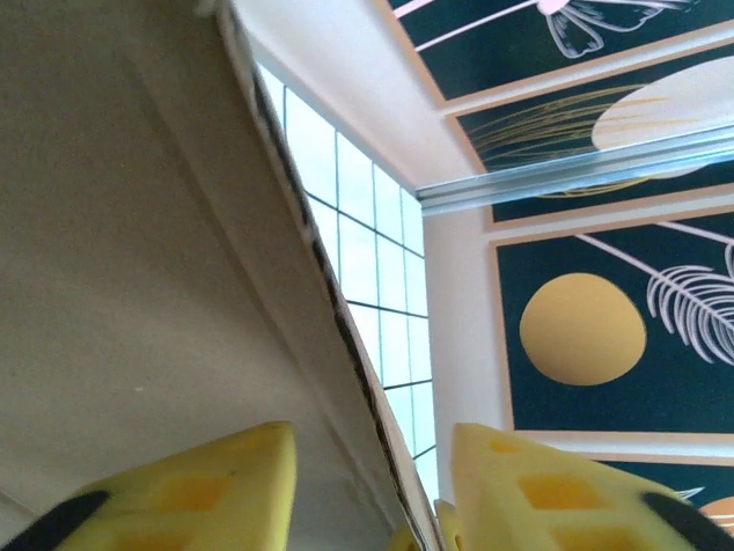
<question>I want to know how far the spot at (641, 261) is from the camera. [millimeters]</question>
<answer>698 millimeters</answer>
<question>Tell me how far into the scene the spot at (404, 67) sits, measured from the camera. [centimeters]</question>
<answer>48.7 centimeters</answer>
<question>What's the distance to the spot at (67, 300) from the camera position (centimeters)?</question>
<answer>10.8 centimeters</answer>
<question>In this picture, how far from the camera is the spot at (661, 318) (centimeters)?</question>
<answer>67.6 centimeters</answer>
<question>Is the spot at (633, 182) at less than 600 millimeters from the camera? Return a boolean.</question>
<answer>False</answer>
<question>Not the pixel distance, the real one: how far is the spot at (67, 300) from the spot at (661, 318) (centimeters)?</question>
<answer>76.5 centimeters</answer>
